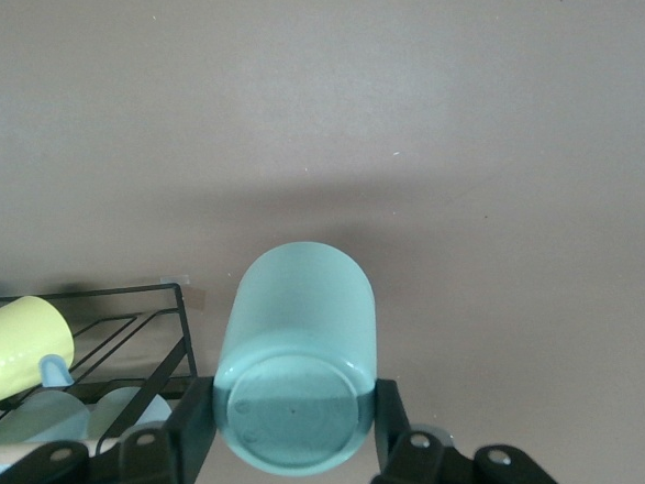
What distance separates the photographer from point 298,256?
201 millimetres

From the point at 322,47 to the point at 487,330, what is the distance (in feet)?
1.09

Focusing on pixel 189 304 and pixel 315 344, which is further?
pixel 189 304

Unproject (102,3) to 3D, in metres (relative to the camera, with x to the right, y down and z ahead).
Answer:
(-0.200, -0.216, 0.386)

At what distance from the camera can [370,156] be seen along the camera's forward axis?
414 millimetres

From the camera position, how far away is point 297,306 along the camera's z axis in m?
0.16

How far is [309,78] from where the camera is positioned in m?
0.40

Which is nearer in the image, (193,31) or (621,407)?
(193,31)

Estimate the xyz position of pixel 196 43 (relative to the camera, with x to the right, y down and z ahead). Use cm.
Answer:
(-11.7, -18.3, 39.3)

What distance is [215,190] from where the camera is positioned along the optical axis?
1.394 feet

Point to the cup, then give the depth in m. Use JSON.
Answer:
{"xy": [296, 360], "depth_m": 0.137}

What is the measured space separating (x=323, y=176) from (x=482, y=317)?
226 millimetres

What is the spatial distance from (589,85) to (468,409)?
358 millimetres

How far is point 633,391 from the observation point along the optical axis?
0.47 meters

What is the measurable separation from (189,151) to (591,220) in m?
0.41

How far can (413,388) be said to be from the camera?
47.3 centimetres

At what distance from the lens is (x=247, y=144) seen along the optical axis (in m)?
0.41

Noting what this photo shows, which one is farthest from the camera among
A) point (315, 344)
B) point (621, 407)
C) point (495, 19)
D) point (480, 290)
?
point (621, 407)
